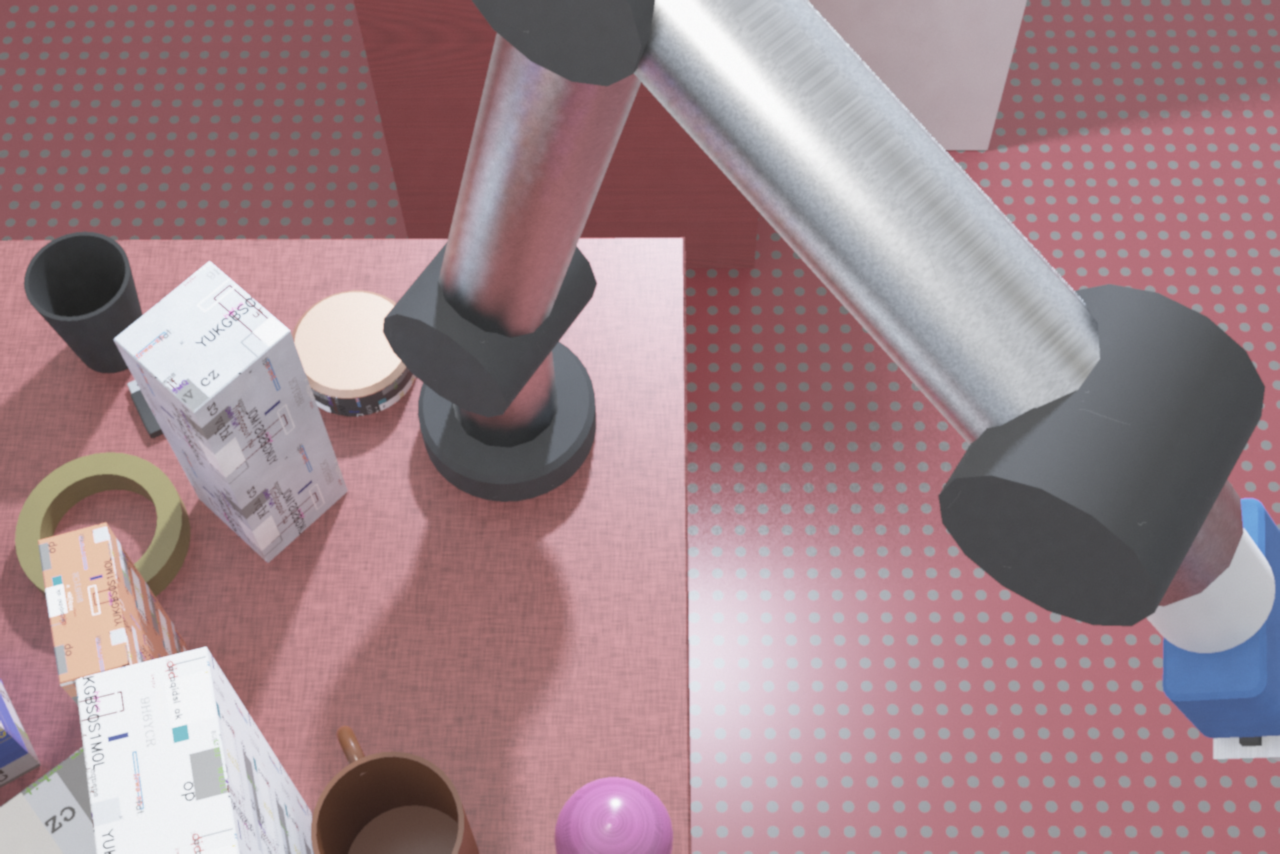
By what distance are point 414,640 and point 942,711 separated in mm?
1028

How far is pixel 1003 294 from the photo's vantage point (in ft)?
2.186

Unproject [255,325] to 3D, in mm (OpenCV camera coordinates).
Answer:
(-218, -58, 1013)

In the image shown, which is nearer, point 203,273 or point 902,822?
point 203,273

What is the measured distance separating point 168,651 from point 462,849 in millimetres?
226

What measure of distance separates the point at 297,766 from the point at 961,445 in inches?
49.38

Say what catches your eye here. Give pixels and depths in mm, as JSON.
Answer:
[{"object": "mug", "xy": [389, 807], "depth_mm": 1085}, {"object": "box", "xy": [235, 409], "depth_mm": 1019}]

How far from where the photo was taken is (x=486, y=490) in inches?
46.21

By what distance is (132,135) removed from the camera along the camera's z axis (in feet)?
7.960

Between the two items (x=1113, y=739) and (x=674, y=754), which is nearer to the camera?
(x=674, y=754)

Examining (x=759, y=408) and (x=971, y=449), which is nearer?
(x=971, y=449)

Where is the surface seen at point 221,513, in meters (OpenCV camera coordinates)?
(-0.274, 0.057, 1.168)

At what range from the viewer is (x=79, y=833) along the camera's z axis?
3.229ft

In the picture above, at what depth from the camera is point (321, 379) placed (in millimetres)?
1196

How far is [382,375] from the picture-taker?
1.197 meters

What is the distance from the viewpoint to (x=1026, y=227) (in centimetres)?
233.7

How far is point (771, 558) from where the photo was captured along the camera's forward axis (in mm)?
2121

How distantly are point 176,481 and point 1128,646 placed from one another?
125.0 cm
